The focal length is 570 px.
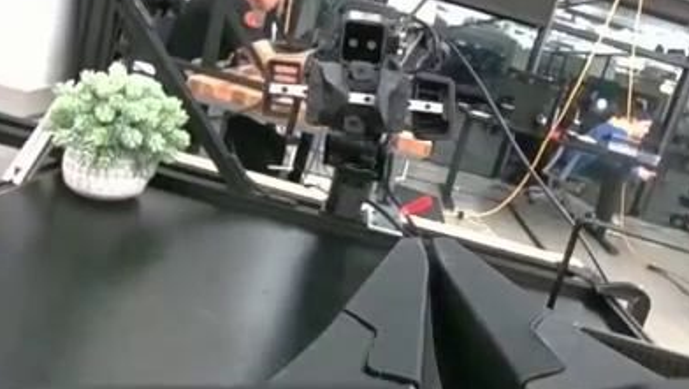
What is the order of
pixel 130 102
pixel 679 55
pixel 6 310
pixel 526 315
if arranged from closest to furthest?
pixel 526 315
pixel 6 310
pixel 130 102
pixel 679 55

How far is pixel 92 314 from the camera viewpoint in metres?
0.480

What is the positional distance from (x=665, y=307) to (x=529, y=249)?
3171 mm

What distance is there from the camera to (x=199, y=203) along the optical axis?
0.806 meters

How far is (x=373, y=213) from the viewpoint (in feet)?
2.747

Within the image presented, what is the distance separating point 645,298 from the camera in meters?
0.768

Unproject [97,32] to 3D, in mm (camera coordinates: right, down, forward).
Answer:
(-346, -229, 821)

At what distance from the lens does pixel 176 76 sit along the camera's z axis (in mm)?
810

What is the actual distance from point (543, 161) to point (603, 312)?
3.957 m

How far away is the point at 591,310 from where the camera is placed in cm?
74.4

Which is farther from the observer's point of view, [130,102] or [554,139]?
[554,139]

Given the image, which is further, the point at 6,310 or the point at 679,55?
the point at 679,55

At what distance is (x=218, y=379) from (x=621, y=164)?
4597 mm

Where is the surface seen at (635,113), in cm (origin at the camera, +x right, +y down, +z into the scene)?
(229.4, -63.7, 433.1)

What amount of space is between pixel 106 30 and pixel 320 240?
42.5 cm

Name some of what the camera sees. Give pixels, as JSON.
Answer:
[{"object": "person", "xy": [239, 0]}]

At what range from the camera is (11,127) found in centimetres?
86.4

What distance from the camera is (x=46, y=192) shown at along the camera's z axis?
71.0 centimetres
